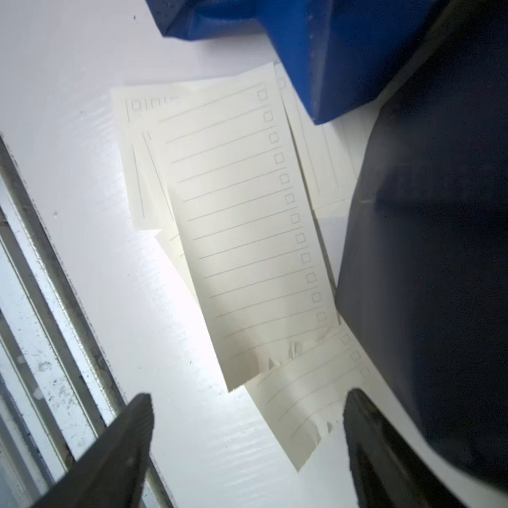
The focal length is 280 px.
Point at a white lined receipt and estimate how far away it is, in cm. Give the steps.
Location: (220, 142)
Endpoints: (184, 252), (308, 203)
Apparent size = sqrt((308 - 184)^2 + (252 - 203)^2) = 133 px
Physical size: about 7.3 cm
Depth = focal length * physical size / apparent size = 280 * 7.3 / 133 = 15.4 cm
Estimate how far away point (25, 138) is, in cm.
17.0
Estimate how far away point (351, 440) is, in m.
0.089
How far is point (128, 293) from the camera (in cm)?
16.9
